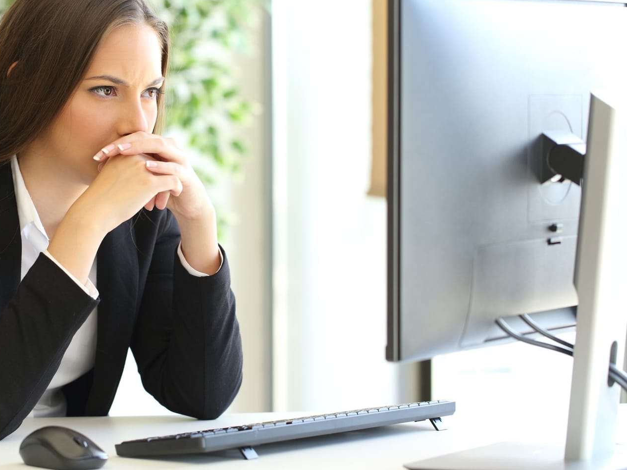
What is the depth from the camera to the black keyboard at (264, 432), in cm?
221.3
